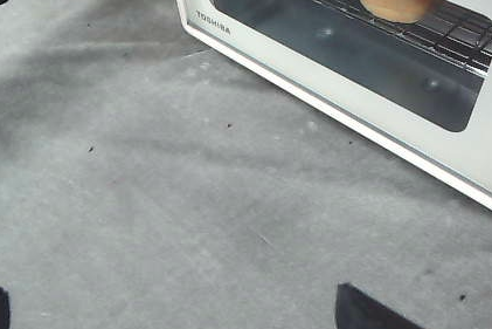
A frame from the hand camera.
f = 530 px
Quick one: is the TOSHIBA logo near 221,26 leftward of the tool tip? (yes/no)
no
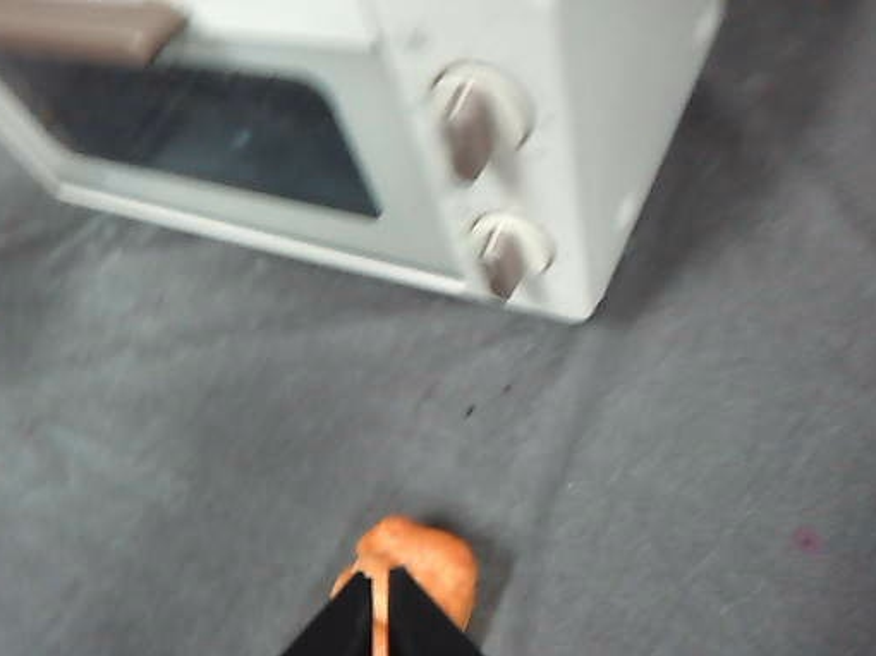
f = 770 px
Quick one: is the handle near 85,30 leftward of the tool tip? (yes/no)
yes
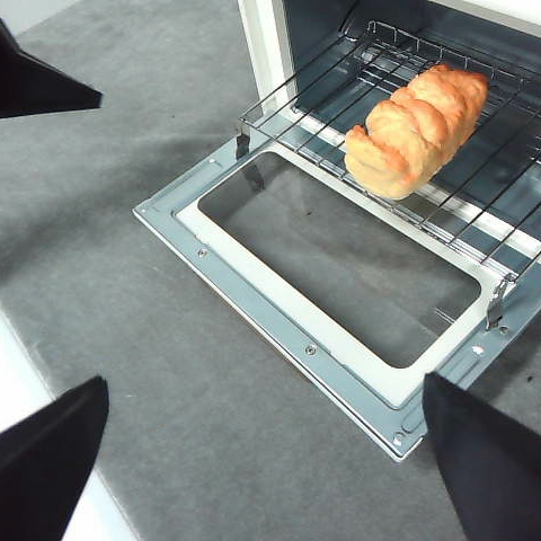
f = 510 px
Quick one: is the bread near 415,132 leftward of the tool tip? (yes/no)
no
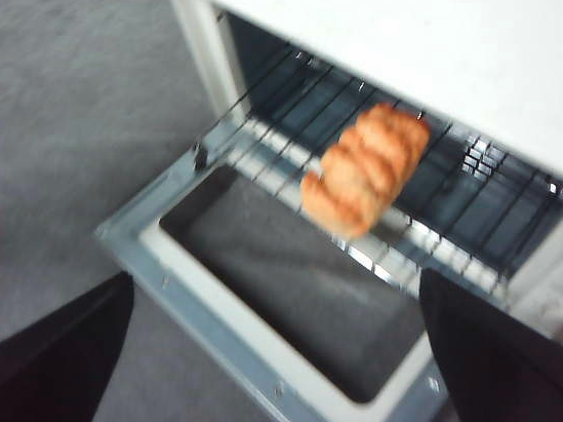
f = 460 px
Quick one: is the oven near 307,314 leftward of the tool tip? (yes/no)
no
